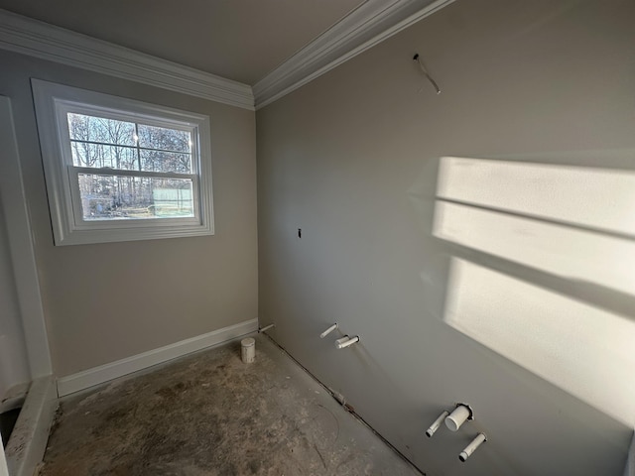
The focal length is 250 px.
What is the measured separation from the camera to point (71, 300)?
1.81 m

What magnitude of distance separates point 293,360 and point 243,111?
2414 mm

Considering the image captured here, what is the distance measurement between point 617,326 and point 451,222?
608 mm

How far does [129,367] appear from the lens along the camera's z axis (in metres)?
2.07

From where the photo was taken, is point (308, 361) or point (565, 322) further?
point (308, 361)

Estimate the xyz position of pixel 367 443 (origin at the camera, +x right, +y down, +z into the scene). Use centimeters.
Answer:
(31, 128, 154)

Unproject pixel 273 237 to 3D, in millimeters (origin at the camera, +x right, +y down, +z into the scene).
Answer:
(-432, -5, 2424)

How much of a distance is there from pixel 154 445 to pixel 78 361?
96cm

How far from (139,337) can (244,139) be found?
2010 millimetres

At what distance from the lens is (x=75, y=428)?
1578 mm

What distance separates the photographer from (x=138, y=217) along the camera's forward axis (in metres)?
2.03

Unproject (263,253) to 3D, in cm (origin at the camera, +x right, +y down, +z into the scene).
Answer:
(-57, 16, 260)

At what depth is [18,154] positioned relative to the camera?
60.4 inches

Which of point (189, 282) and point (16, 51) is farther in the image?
point (189, 282)

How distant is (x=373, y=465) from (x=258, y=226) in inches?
82.3

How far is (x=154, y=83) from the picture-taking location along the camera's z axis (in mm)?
1938

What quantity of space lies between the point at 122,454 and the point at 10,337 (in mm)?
1107

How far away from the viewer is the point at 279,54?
5.83 feet

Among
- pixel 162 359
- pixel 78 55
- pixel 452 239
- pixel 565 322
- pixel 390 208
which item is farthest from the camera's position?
pixel 162 359

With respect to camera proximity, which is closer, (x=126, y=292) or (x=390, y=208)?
(x=390, y=208)

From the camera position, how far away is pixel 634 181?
0.75 meters

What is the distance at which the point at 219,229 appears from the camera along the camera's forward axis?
2.40 m

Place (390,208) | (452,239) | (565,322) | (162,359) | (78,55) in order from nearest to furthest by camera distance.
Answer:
(565,322), (452,239), (390,208), (78,55), (162,359)
